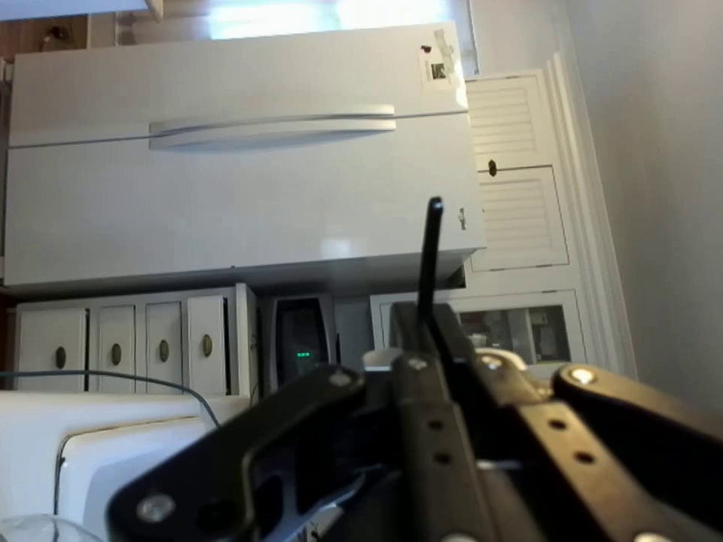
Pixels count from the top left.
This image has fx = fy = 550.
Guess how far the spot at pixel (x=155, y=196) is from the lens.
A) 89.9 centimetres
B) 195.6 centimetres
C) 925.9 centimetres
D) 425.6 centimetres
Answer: B)
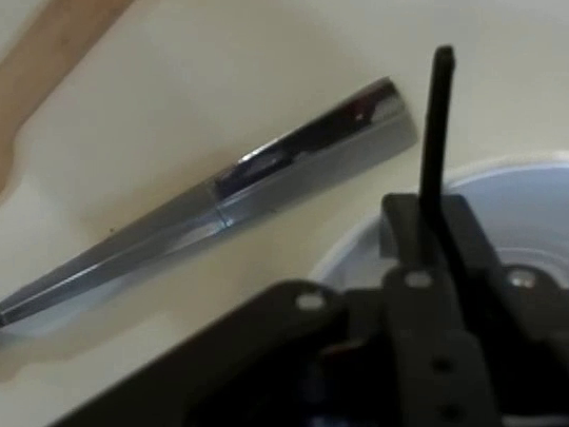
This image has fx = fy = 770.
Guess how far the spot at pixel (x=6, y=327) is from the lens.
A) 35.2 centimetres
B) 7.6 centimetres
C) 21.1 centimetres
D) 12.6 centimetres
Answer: C)
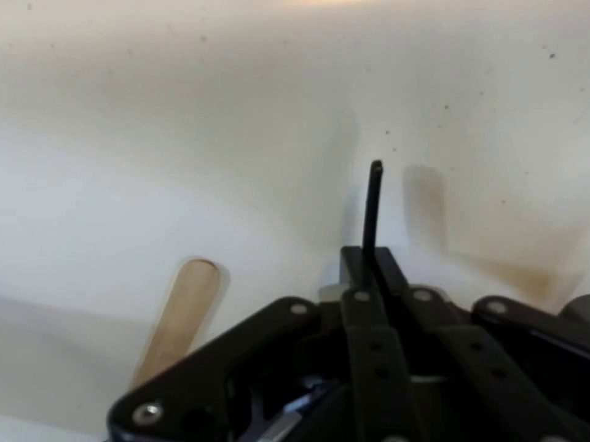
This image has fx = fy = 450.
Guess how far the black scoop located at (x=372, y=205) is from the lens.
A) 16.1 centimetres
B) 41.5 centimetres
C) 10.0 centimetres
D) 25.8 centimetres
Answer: A)
